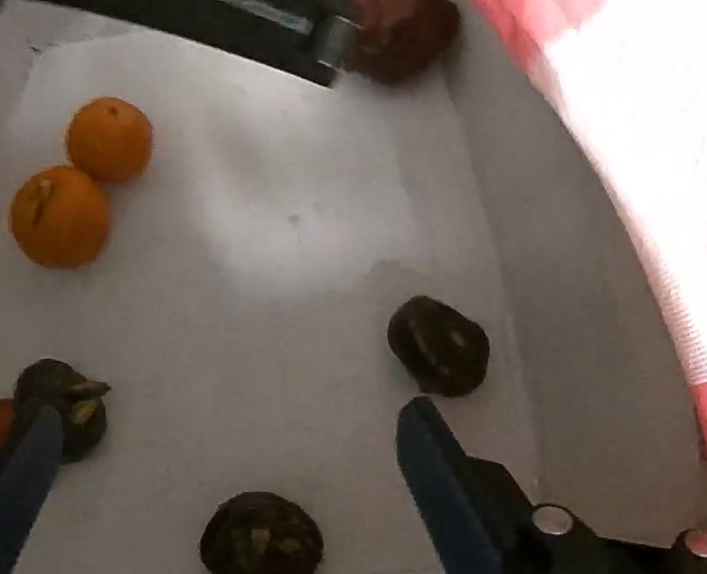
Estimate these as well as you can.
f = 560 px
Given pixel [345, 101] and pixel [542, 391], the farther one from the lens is pixel [345, 101].
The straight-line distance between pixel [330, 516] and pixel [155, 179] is 17.2 centimeters.
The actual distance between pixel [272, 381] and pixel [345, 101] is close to 15.0 centimeters.
